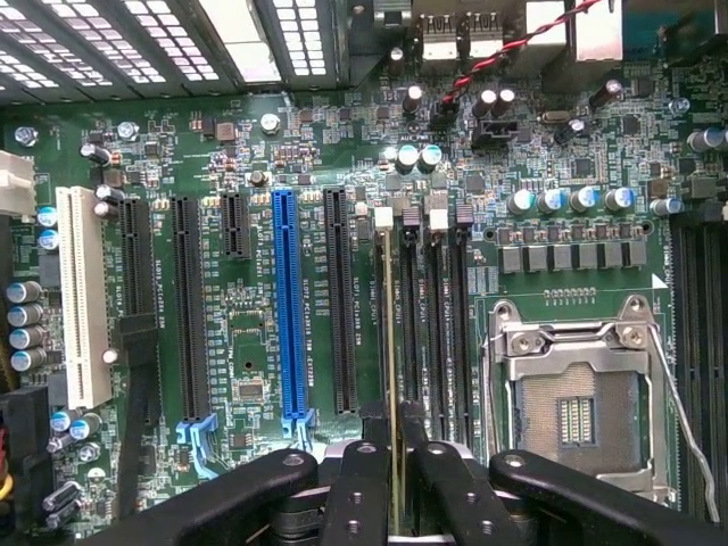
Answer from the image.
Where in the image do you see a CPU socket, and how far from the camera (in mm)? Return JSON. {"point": [573, 408], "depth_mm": 186}
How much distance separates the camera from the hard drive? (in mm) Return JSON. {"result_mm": null}
